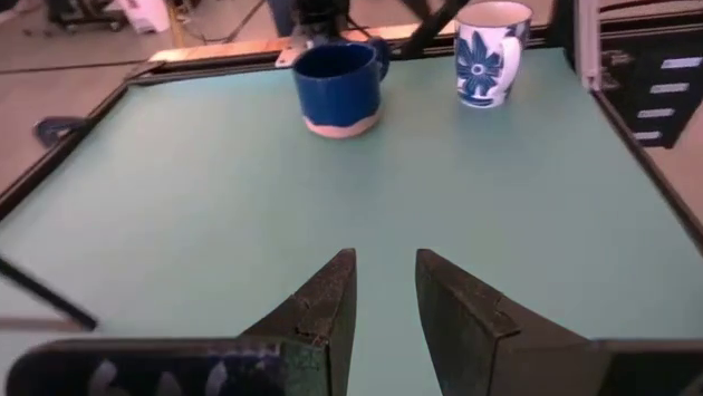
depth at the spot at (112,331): 12.3 inches
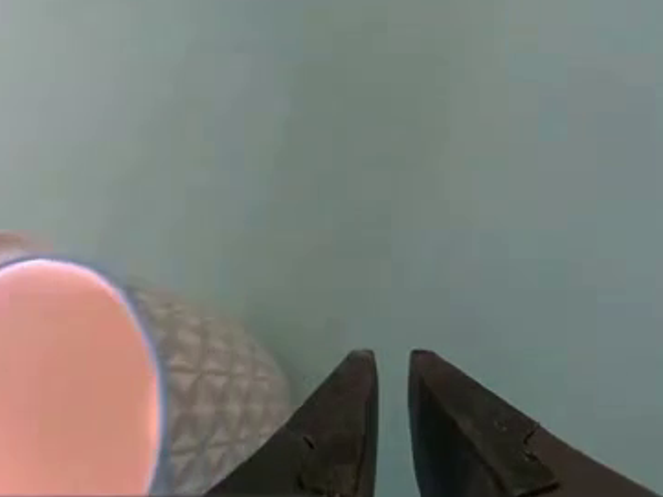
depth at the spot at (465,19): 9.6 inches
